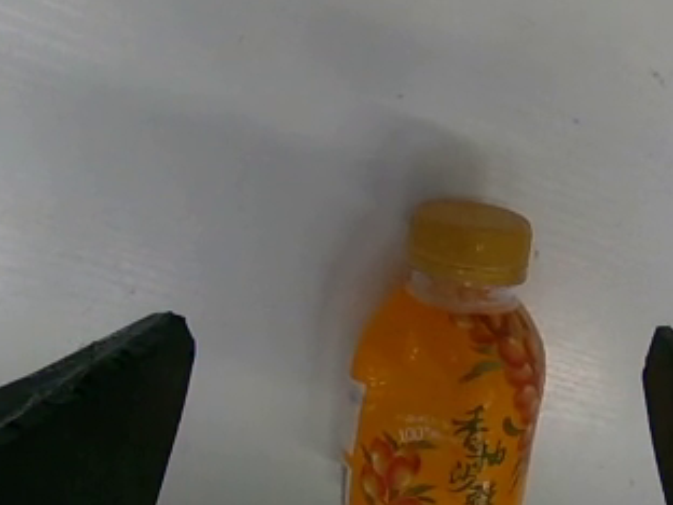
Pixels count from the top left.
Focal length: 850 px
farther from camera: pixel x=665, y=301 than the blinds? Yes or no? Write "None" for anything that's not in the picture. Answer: None
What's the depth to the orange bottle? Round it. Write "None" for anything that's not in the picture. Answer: Approx. 0.26m.
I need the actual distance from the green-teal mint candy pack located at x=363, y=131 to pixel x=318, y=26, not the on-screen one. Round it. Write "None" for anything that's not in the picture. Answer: None
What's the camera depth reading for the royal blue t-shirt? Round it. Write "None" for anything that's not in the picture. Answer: None
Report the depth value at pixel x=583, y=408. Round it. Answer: Approx. 0.34m.
